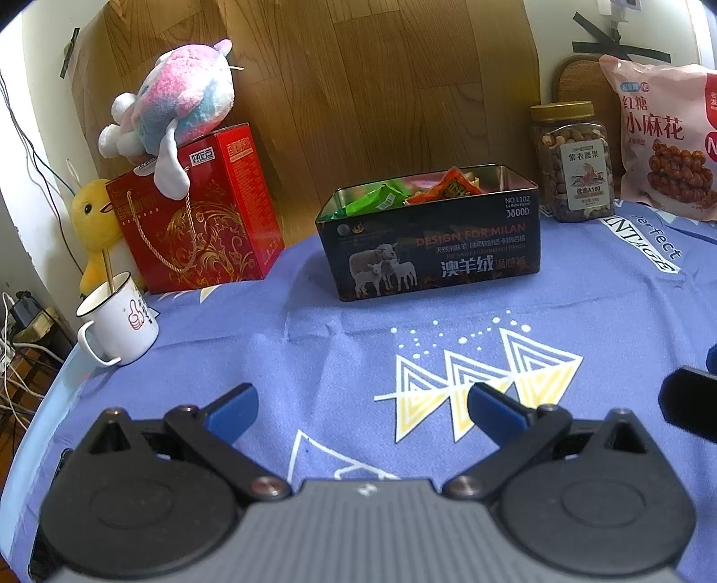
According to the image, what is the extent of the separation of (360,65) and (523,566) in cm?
47.9

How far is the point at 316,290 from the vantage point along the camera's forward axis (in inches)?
13.59

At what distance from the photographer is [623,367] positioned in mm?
181

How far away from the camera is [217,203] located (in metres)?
0.357

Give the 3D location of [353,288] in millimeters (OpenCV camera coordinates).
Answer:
(-13, -19, 316)

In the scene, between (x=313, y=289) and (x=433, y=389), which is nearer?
(x=433, y=389)

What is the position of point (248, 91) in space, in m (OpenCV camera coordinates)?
(-0.167, -0.307, 0.379)

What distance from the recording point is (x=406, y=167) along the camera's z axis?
0.447 meters

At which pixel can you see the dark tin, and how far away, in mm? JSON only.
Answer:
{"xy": [430, 233], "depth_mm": 280}

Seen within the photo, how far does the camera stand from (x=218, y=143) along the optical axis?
0.315 metres

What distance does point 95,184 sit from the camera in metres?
0.348

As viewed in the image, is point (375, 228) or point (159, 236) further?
point (159, 236)

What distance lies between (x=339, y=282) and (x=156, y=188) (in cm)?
27.2

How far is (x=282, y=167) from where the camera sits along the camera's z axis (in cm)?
45.2

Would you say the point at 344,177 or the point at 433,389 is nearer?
the point at 433,389

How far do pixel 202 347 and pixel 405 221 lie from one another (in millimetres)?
233

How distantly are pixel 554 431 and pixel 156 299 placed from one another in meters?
0.489

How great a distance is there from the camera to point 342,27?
31.8cm
